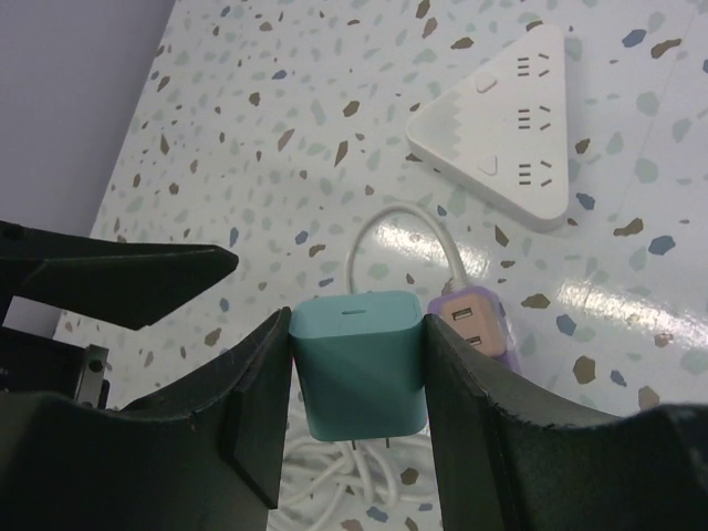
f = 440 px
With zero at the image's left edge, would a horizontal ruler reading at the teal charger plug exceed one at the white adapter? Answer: No
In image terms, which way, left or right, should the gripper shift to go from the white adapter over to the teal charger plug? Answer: Left
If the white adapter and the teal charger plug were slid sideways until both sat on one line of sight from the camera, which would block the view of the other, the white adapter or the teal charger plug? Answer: The teal charger plug
